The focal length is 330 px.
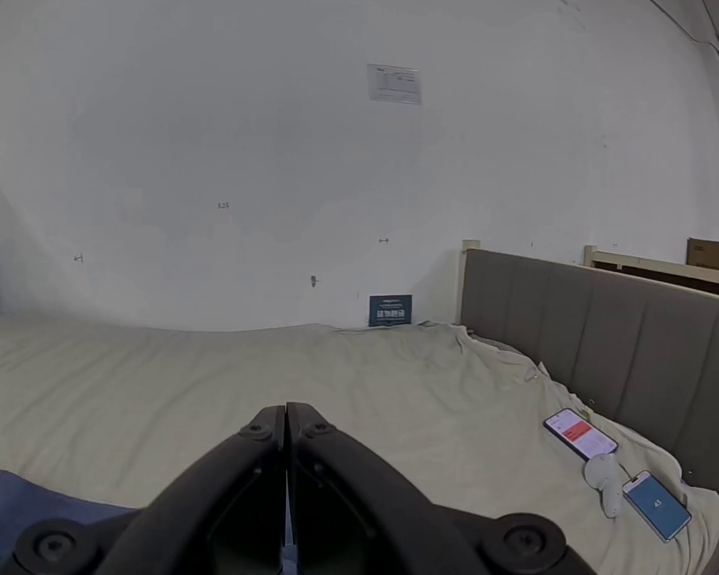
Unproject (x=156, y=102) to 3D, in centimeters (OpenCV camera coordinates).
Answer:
(-75.6, -71.8, 97.6)

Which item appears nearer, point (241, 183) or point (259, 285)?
point (241, 183)

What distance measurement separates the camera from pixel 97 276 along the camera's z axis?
1.044m

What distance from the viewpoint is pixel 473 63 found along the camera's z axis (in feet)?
4.031

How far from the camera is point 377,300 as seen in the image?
1.315 metres

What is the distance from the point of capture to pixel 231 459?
0.070 meters

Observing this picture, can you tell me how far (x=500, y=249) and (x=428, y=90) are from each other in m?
0.737

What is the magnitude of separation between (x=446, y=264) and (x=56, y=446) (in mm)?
1369

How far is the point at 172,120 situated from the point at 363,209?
0.817m

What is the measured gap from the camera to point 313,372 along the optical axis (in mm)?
847

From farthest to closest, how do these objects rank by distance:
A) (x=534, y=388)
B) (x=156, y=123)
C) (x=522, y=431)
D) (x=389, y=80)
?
(x=389, y=80) > (x=156, y=123) > (x=534, y=388) > (x=522, y=431)

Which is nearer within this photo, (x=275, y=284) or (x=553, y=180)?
(x=275, y=284)

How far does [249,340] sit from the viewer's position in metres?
1.043

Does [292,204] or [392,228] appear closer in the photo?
[292,204]

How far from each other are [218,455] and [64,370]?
92.8 cm

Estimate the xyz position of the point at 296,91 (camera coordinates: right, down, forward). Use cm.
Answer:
(-21.4, -74.1, 109.6)

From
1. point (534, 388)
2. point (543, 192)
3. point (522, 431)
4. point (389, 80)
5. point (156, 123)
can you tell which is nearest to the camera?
point (522, 431)

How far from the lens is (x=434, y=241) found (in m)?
1.324

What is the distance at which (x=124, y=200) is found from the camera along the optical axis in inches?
40.21

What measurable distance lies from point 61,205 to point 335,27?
53.95 inches

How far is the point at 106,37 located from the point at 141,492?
1.637 m

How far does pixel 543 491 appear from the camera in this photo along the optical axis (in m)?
0.429

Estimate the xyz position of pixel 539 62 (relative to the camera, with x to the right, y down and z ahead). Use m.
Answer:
(0.990, -1.096, 1.304)
